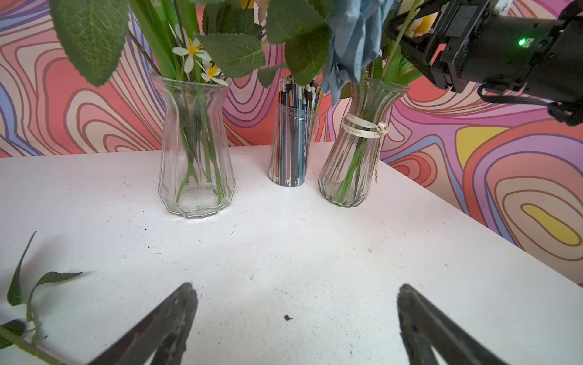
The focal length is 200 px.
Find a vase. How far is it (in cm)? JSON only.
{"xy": [349, 169], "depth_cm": 37.2}
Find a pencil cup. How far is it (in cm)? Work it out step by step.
Position in the image: (296, 123)
Endpoints: (284, 185), (298, 109)
Size in the image = sqrt((298 - 284)^2 + (185 - 109)^2) = 77 px
Real size ≈ 14.5 cm
Depth = focal length * real size / size in the image = 200 * 14.5 / 77 = 37.7 cm
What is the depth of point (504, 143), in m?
0.453
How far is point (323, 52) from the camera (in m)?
0.116
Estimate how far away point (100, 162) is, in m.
0.378
